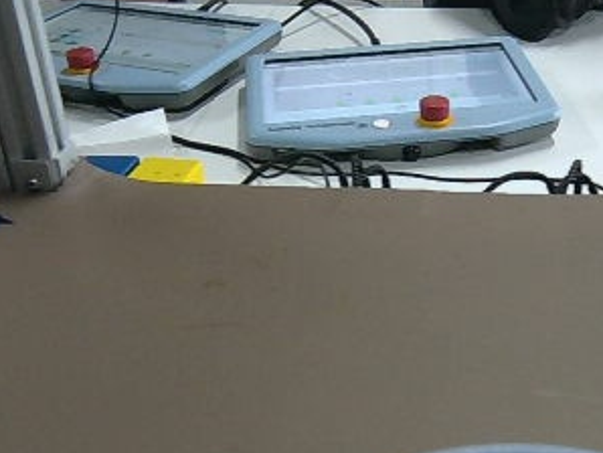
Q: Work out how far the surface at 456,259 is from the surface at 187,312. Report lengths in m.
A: roughly 0.154 meters
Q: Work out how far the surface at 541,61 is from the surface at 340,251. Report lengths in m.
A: roughly 0.607 meters
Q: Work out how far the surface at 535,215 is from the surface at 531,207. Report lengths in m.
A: roughly 0.011 meters
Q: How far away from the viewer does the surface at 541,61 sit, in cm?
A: roughly 106.5 centimeters
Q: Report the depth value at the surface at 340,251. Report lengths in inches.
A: roughly 21.8 inches
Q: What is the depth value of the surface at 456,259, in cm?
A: roughly 53.5 centimeters
